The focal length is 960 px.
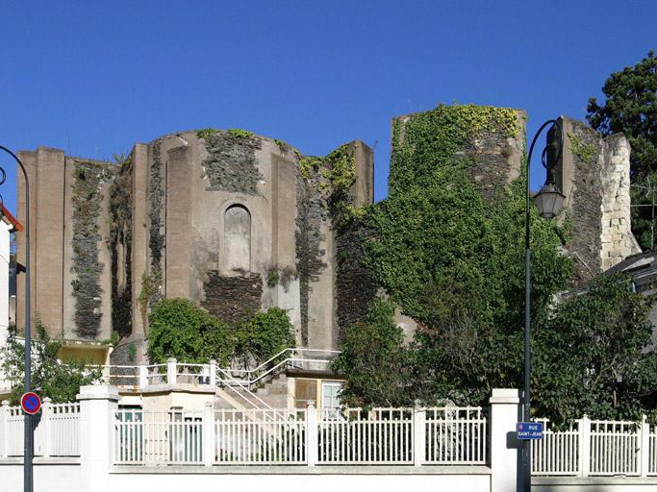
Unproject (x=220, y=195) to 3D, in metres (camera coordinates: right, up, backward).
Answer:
(-3.78, 1.77, -33.54)

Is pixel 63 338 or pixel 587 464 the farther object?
pixel 63 338

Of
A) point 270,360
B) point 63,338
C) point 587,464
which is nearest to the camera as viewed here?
point 587,464

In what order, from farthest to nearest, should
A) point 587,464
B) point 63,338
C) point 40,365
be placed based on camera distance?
1. point 63,338
2. point 40,365
3. point 587,464

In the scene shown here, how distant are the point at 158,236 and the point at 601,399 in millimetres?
19871

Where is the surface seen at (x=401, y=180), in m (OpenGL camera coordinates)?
(2.49, 2.24, -32.53)

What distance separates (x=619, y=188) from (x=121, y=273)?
19127mm

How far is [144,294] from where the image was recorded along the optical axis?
111ft

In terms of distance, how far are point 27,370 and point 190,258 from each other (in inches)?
607

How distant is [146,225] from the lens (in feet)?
114

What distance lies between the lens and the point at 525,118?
3277 cm

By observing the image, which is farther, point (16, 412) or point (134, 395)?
point (134, 395)

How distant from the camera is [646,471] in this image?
17416 mm

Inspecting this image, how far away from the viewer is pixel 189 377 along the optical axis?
1119 inches

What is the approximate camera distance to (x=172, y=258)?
32.9 meters

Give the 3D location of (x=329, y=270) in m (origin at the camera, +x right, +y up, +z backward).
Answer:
(0.04, -0.92, -35.81)

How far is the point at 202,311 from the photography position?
32286 millimetres

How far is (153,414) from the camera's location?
17.5 m

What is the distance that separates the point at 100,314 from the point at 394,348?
69.2ft

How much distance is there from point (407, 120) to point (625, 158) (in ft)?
30.0

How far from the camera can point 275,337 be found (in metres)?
32.3

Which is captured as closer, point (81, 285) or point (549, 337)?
point (549, 337)

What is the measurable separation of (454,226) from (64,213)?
53.8 feet
